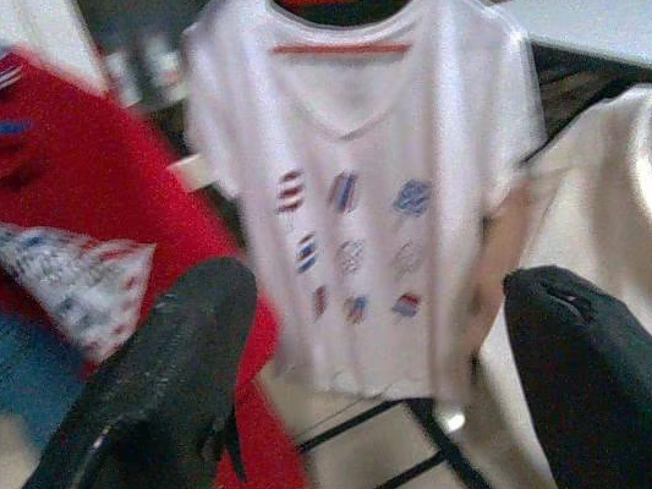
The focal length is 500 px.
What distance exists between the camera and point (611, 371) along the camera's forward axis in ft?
0.214

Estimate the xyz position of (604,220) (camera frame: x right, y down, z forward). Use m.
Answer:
(0.221, -0.019, 0.385)

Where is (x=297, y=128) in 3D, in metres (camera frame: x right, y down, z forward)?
(-0.033, -0.135, 0.584)

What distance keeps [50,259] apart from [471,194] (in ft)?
1.439

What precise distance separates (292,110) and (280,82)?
0.034m

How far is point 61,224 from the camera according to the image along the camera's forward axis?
43.7cm

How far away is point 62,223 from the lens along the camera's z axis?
436 millimetres

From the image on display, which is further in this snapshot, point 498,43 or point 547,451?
point 498,43

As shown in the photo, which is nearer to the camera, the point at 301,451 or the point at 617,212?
the point at 617,212

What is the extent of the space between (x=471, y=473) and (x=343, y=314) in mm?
410

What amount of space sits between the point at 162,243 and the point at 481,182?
348 mm

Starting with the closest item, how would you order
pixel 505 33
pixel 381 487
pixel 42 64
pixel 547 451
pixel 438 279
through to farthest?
pixel 547 451, pixel 42 64, pixel 505 33, pixel 438 279, pixel 381 487

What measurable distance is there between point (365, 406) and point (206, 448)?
1048 millimetres

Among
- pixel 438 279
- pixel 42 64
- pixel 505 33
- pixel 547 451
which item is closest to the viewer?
pixel 547 451

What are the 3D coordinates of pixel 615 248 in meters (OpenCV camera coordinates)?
(0.226, 0.003, 0.378)

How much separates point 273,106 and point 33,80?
263mm

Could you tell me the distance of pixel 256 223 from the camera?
0.666 m

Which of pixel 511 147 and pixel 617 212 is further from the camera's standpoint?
pixel 511 147

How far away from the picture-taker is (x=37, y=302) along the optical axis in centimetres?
47.8

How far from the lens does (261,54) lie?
1.766 ft

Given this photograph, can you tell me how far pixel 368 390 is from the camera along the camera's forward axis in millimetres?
821

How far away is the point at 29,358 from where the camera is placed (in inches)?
17.17

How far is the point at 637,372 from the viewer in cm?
6.3
